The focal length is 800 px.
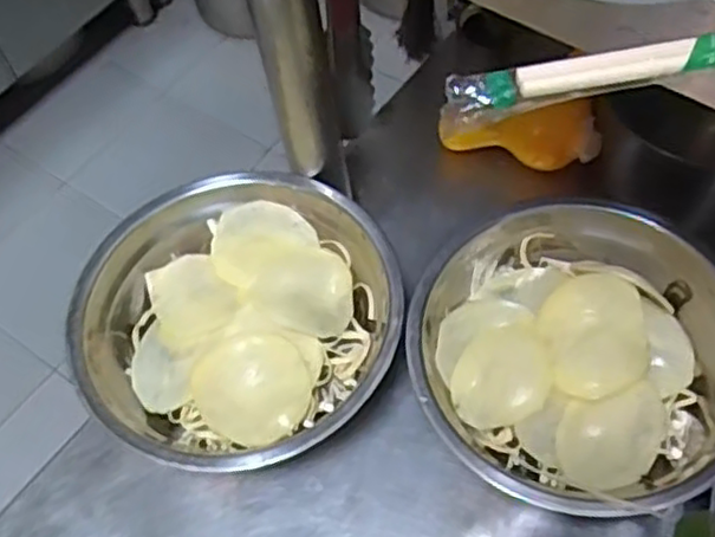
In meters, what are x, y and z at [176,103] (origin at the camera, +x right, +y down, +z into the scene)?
(-0.344, -0.314, 1.537)

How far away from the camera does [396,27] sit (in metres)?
0.657

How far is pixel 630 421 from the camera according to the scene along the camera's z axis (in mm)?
438

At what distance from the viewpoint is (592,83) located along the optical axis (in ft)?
0.764

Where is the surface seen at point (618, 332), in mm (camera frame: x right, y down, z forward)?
(148, 36, 449)

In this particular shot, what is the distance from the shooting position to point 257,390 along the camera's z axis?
45.8 cm

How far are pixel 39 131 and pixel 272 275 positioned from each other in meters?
1.236

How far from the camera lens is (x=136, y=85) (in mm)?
1535

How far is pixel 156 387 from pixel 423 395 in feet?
0.535

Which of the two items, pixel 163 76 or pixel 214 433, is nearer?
pixel 214 433

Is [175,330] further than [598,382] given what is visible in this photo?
Yes

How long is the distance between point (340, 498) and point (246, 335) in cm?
11.0

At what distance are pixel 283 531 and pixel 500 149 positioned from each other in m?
0.310

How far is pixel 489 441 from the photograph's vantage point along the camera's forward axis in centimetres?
45.6

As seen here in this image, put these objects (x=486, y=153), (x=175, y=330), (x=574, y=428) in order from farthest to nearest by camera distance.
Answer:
(x=486, y=153), (x=175, y=330), (x=574, y=428)

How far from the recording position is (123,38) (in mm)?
1653

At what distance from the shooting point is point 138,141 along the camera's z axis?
1551 mm

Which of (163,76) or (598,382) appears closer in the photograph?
(598,382)

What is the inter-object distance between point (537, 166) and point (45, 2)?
1267 mm

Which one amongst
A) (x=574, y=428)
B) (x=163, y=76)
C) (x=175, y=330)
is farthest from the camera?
(x=163, y=76)

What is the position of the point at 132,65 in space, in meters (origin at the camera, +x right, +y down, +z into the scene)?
(-0.429, -0.387, 1.546)

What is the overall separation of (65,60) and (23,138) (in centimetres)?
18.9

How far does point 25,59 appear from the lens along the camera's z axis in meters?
1.540
